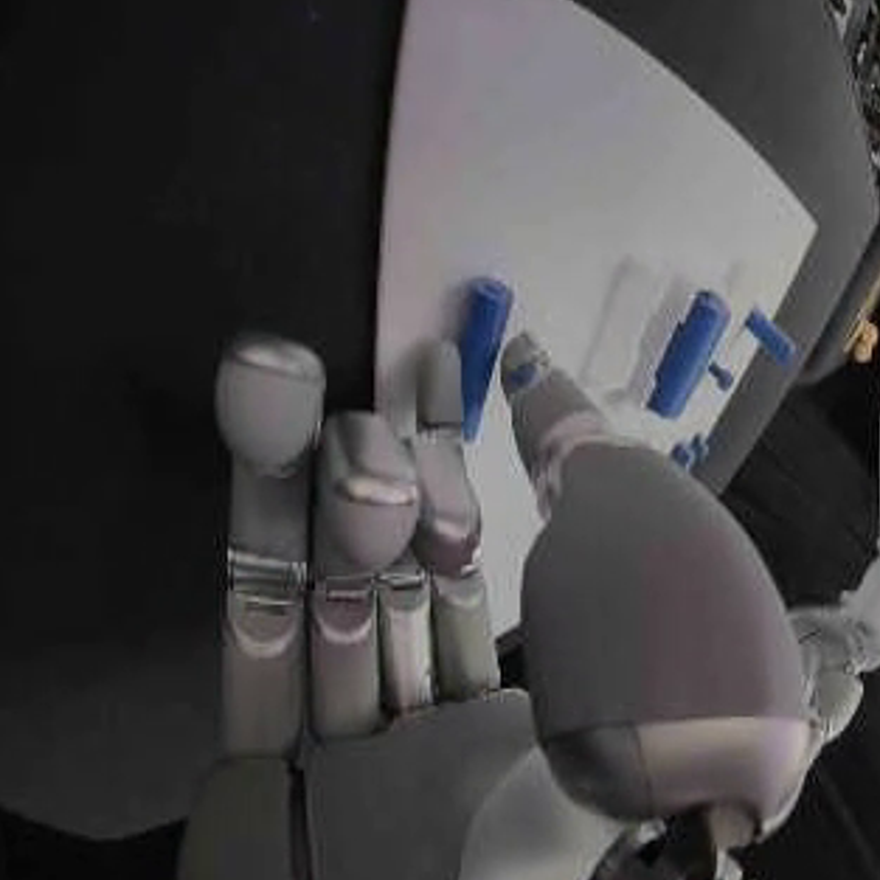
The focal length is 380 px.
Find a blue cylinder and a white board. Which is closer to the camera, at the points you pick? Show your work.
Blue cylinder: at (690, 350), depth: about 17.2 cm
White board: at (535, 147), depth: about 9.8 cm
Depths: 9.8 < 17.2
Closer: white board
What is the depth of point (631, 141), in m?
0.111
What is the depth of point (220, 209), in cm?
6.9
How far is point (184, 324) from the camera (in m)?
0.078
